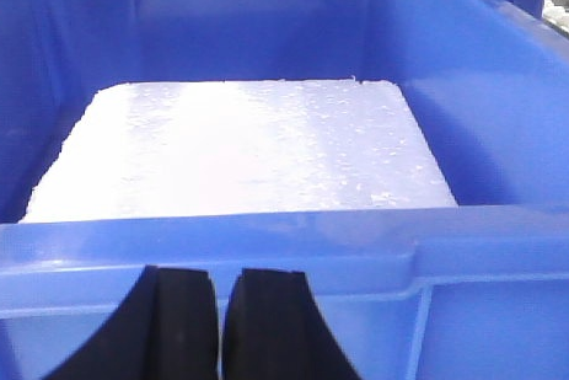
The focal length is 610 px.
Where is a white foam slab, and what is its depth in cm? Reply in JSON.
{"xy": [243, 149], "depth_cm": 40.0}
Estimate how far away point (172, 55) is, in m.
0.614
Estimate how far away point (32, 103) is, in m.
0.538
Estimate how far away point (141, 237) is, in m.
0.165
